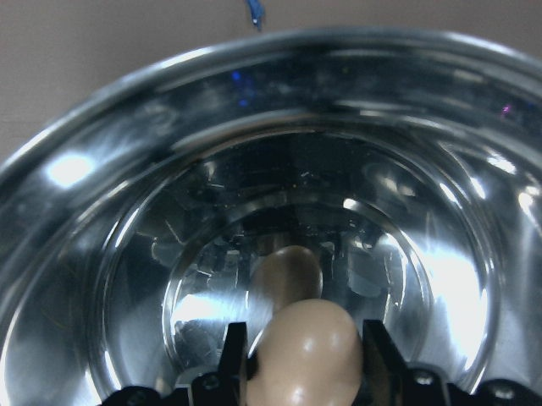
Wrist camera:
> fingers to the egg seen at (307, 355) how far
Give it in m.
0.027
